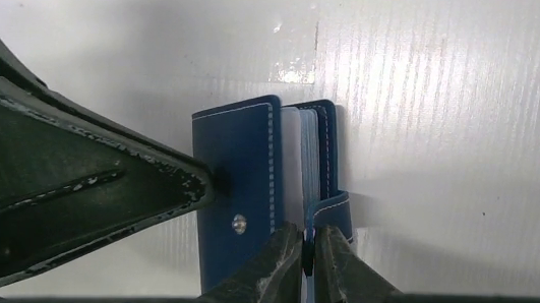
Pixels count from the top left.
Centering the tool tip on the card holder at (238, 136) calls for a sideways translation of 1.2 in to the left.
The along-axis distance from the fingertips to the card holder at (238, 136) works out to 1.7 in.
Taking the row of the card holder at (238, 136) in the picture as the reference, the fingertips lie below it.
